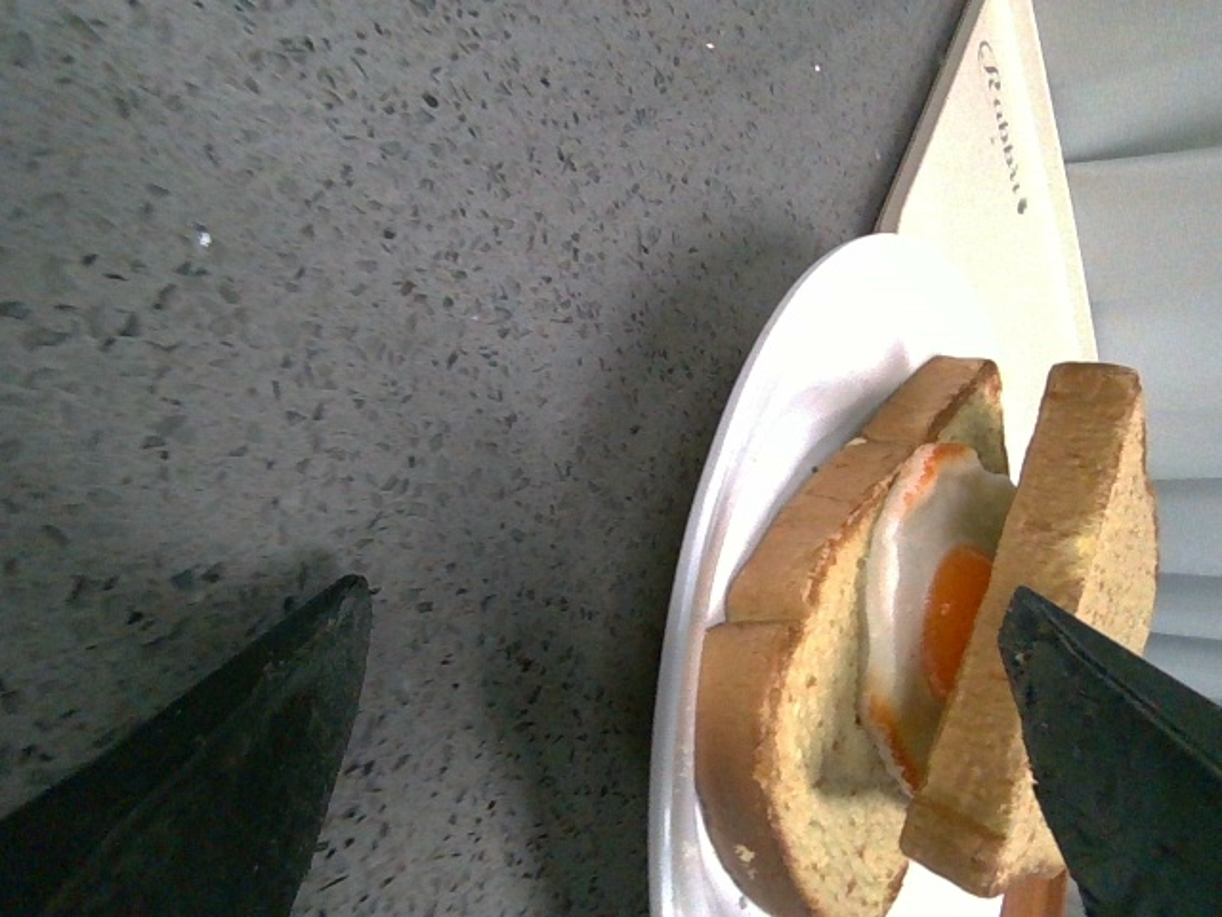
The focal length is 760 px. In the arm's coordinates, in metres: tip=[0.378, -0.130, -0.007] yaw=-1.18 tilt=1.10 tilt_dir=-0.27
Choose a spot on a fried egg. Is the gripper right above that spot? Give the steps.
Fried egg: pixel (936, 535)
Going straight down, the gripper lands at: (474, 634)
Offset right in the image ≈ 0.108 m
Offset up in the image ≈ 0.028 m
Image right, in the arm's axes = (cos(yaw), sin(yaw)) = (cos(-1.18), sin(-1.18)) = (0.381, -0.925)
Image up, in the arm's axes = (-sin(yaw), cos(yaw)) = (0.925, 0.381)
Move = offset right * image right + offset up * image up = 0.108 * (0.381, -0.925) + 0.028 * (0.925, 0.381) = (0.067, -0.089) m
New position = tip + move = (0.378, -0.130) + (0.067, -0.089) = (0.445, -0.219) m
Length of the move = sqrt(0.067^2 + (-0.089)^2) = 0.111 m
Lined up (within 0.02 m)? 0.111 >= 0.02, so no
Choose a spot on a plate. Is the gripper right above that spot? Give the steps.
Plate: pixel (881, 306)
Going straight down, the gripper lands at: (474, 634)
Offset right in the image ≈ 0.086 m
Offset up in the image ≈ 0.082 m
Image right, in the arm's axes = (cos(yaw), sin(yaw)) = (cos(-1.18), sin(-1.18)) = (0.381, -0.925)
Image up, in the arm's axes = (-sin(yaw), cos(yaw)) = (0.925, 0.381)
Move = offset right * image right + offset up * image up = 0.086 * (0.381, -0.925) + 0.082 * (0.925, 0.381) = (0.109, -0.048) m
New position = tip + move = (0.378, -0.130) + (0.109, -0.048) = (0.487, -0.178) m
Length of the move = sqrt(0.109^2 + (-0.048)^2) = 0.119 m
Lined up (within 0.02 m)? 0.119 >= 0.02, so no
